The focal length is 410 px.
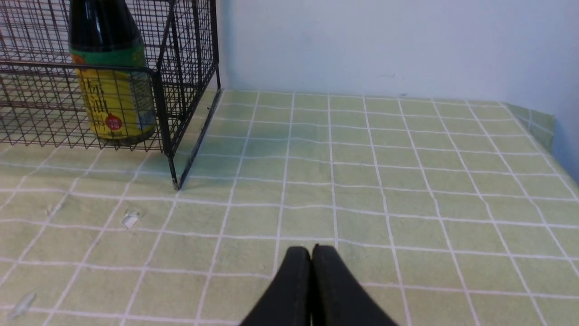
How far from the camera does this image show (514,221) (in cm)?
38.9

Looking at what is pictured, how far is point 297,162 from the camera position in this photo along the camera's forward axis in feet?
1.47

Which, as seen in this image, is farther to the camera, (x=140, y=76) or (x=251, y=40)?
(x=251, y=40)

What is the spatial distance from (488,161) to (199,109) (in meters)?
0.36

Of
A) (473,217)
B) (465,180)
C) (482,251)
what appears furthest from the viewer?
(465,180)

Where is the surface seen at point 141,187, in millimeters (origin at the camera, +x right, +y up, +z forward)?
(-151, -17, 398)

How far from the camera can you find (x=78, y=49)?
0.33 meters

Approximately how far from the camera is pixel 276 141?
1.581 feet

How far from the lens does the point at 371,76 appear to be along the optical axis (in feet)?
1.92

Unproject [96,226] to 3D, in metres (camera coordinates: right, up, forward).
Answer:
(-0.173, -0.048, 0.353)

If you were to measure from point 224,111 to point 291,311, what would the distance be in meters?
0.48

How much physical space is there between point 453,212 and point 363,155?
0.12 m

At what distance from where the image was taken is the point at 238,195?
0.40m

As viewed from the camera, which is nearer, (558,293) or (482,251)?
(558,293)

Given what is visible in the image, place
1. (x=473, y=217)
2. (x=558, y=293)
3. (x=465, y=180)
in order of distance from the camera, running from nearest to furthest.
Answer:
(x=558, y=293)
(x=473, y=217)
(x=465, y=180)

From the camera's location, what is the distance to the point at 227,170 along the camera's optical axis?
0.43m

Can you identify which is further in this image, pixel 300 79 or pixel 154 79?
pixel 300 79

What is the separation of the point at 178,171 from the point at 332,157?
166 mm

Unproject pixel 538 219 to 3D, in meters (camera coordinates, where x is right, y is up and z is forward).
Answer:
(0.229, -0.047, 0.393)

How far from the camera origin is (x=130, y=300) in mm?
295

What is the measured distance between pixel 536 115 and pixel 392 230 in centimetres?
38.7

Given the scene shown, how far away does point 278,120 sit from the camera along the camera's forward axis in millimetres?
522

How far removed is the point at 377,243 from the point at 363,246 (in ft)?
0.04
